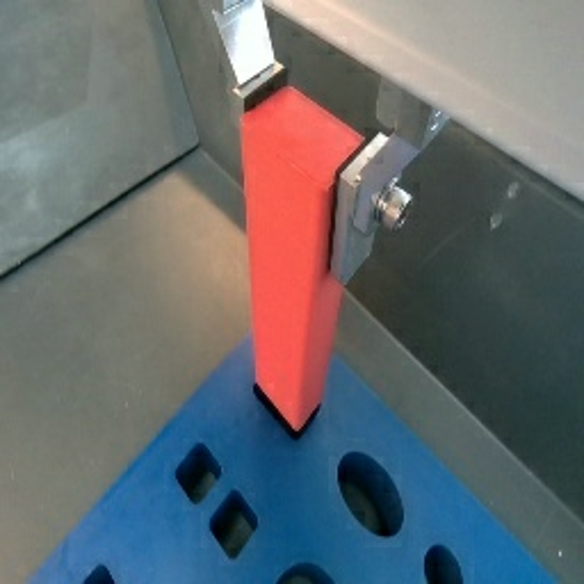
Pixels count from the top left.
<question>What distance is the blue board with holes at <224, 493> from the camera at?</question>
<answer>0.218 metres</answer>
